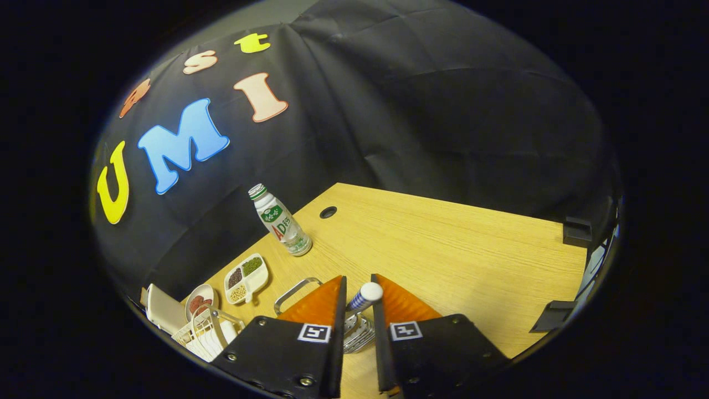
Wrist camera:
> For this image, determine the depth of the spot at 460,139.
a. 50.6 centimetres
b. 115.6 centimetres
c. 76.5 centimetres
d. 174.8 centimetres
a. 50.6 centimetres
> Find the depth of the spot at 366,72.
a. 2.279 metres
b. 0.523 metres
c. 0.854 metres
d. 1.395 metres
b. 0.523 metres
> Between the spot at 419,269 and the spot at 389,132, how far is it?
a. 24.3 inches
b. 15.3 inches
a. 24.3 inches
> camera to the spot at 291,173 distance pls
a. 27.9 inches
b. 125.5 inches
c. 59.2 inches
a. 27.9 inches
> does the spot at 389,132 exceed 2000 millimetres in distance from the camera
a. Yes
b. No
b. No
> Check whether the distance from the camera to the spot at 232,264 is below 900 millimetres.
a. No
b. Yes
b. Yes
